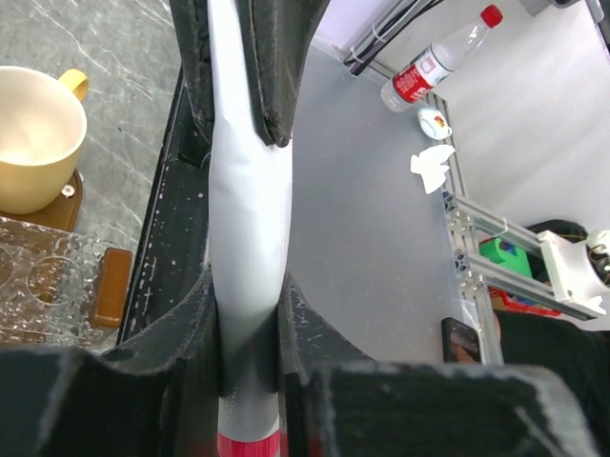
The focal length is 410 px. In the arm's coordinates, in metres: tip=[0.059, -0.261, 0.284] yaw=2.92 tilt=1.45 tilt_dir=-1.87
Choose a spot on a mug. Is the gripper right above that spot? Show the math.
Mug: pixel (18, 121)
Going straight down, the gripper lands at: (107, 390)
Offset right in the image: about -0.124 m
Offset up in the image: about 0.182 m
Image right, in the arm's axes = (cos(yaw), sin(yaw)) = (cos(2.92), sin(2.92)) = (-0.976, 0.220)
Image up, in the arm's axes = (-sin(yaw), cos(yaw)) = (-0.220, -0.976)
Move = offset right * image right + offset up * image up = -0.124 * (-0.976, 0.220) + 0.182 * (-0.220, -0.976) = (0.081, -0.205) m
Goal = tip + move = (0.059, -0.261) + (0.081, -0.205) = (0.140, -0.466) m
Length of the move = sqrt(0.081^2 + (-0.205)^2) = 0.220 m
Lined up (within 0.02 m)? 0.220 >= 0.02, so no
